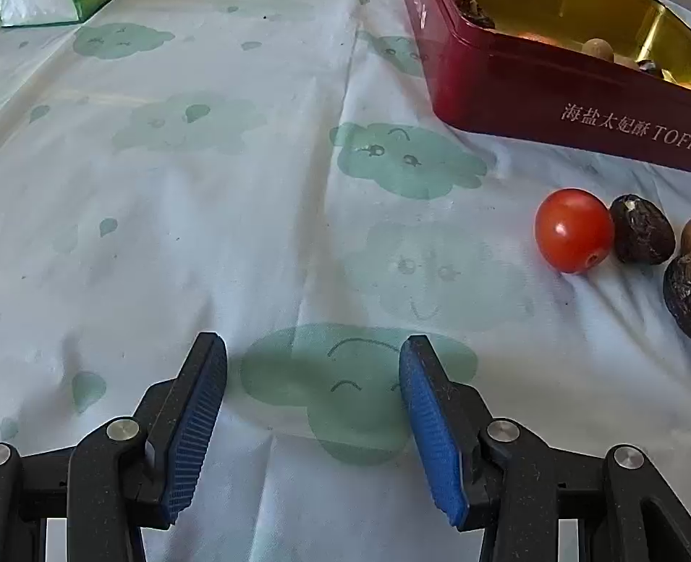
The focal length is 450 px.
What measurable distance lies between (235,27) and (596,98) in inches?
8.10

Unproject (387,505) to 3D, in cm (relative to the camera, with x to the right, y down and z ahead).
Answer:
(1.2, 6.1, 11.0)

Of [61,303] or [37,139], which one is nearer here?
[61,303]

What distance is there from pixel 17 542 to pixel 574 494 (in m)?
0.098

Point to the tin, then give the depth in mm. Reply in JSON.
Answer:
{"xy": [584, 101], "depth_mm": 175}

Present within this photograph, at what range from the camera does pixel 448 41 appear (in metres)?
0.170

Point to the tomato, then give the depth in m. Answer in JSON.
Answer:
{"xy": [573, 231], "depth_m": 0.139}

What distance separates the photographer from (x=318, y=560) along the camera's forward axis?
0.101 metres

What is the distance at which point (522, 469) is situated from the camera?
0.071m

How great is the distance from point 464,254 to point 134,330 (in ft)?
0.377

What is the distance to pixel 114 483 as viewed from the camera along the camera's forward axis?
0.205 ft

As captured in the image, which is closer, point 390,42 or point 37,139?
point 37,139

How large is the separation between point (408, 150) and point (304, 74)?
2.78 inches

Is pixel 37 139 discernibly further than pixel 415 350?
Yes

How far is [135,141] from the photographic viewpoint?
0.560 feet

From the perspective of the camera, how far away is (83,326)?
12.6cm

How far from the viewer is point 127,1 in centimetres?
24.5

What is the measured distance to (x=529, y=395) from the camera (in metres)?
0.130

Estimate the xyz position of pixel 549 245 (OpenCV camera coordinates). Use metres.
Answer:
(0.072, -0.011, 0.146)
